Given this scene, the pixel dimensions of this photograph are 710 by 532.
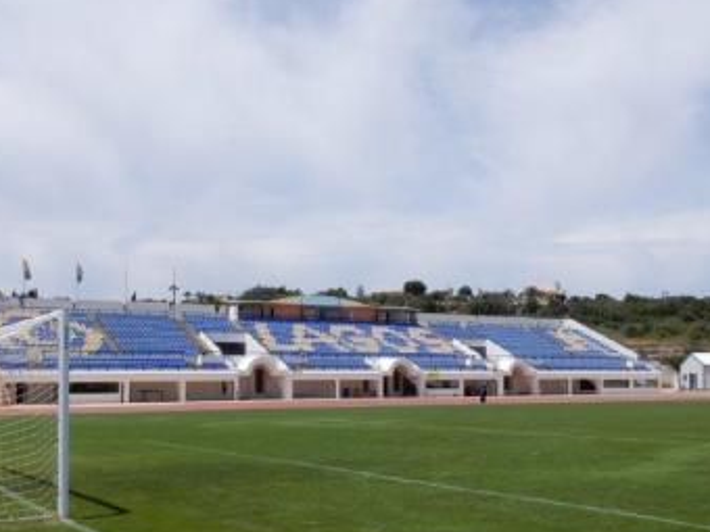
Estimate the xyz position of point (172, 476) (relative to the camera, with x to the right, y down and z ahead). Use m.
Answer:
(-3.36, 3.89, 16.61)

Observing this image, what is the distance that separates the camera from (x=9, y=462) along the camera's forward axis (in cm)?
1944

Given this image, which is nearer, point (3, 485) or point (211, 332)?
point (3, 485)

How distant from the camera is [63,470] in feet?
40.2

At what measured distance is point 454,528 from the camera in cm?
1093

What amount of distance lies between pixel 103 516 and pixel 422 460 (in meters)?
8.90

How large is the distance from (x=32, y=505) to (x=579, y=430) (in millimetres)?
19955

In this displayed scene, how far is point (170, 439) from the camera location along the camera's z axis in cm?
2619

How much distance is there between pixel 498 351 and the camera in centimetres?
7771

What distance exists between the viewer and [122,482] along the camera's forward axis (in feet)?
51.6

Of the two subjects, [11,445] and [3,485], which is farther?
[11,445]

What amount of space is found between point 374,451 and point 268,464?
3.56 meters

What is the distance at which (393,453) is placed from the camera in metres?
21.0

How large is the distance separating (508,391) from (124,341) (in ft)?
101

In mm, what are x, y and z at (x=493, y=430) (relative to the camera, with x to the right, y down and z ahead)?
(4420, 5270, 28948)

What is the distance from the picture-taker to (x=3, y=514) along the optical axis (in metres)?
12.4

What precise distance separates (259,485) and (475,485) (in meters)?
3.62

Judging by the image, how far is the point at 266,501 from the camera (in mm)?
13307

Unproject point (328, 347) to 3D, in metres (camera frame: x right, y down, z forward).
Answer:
(-2.03, 6.38, 70.91)

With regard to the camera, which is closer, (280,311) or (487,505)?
(487,505)

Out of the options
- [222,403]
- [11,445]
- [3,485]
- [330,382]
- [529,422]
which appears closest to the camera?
[3,485]

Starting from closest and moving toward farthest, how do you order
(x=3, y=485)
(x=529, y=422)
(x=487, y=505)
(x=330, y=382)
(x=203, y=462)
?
(x=487, y=505) < (x=3, y=485) < (x=203, y=462) < (x=529, y=422) < (x=330, y=382)

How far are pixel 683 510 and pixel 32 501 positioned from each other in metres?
9.34
